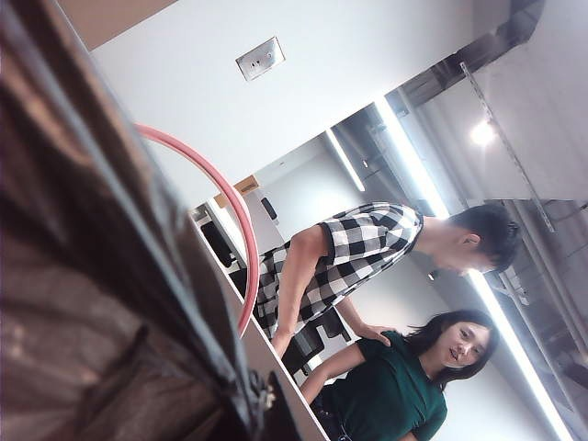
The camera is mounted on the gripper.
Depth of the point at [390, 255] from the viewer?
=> roughly 4.2 ft
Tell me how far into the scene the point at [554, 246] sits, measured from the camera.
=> roughly 13.7 ft
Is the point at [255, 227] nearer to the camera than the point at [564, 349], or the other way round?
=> the point at [255, 227]
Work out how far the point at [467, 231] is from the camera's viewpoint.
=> roughly 4.3 ft
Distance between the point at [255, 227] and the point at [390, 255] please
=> roughly 8.7 ft
